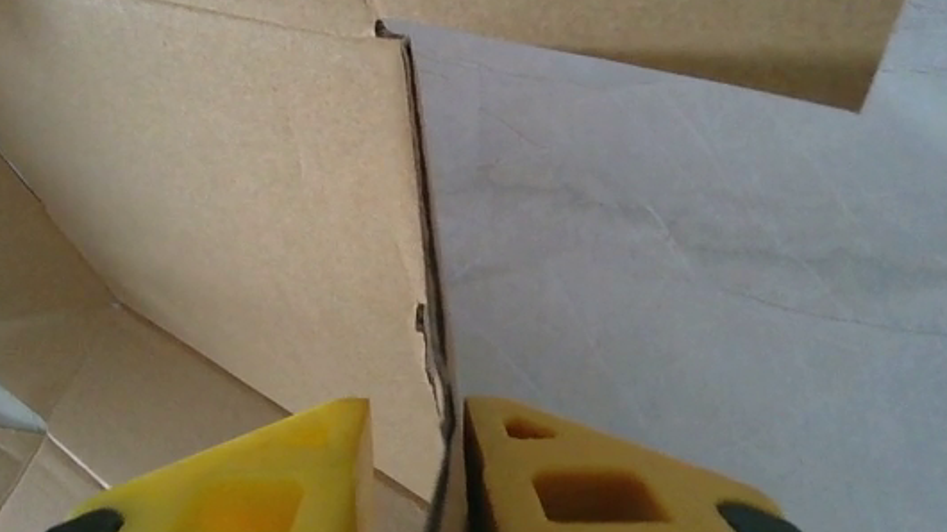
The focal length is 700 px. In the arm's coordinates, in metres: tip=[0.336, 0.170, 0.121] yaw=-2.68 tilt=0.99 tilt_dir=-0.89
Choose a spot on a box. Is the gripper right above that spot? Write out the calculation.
Box: pixel (133, 134)
Where the gripper would land: (544, 493)
Offset right in the picture ~ -0.063 m
Offset up in the picture ~ 0.064 m
Picture right, in the arm's axes = (cos(yaw), sin(yaw)) = (cos(-2.68), sin(-2.68)) = (-0.895, -0.445)
Picture up, in the arm's axes = (-sin(yaw), cos(yaw)) = (0.445, -0.895)
Move = offset right * picture right + offset up * picture up = -0.063 * (-0.895, -0.445) + 0.064 * (0.445, -0.895) = (0.085, -0.029) m
Goal = tip + move = (0.336, 0.170) + (0.085, -0.029) = (0.421, 0.141) m
Length of the move = sqrt(0.085**2 + (-0.029)**2) = 0.090 m
Lined up (within 0.02 m)? 0.090 >= 0.02, so no
